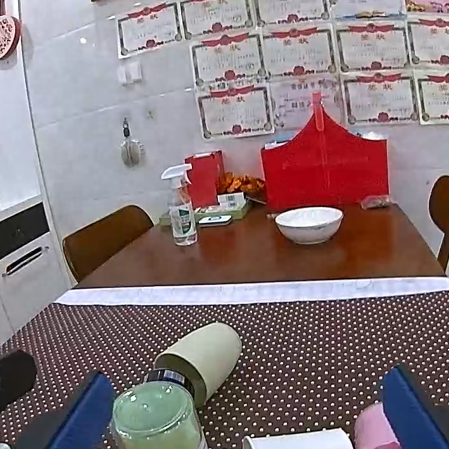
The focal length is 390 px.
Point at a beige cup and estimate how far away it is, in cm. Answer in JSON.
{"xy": [204, 357], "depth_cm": 43.5}
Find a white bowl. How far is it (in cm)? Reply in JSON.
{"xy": [306, 225], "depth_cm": 88.0}
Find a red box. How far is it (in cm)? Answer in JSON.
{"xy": [208, 166], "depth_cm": 133.1}
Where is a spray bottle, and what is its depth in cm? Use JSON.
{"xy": [180, 206], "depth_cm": 102.6}
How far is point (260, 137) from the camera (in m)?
1.40
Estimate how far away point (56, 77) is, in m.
1.43
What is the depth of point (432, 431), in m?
0.08
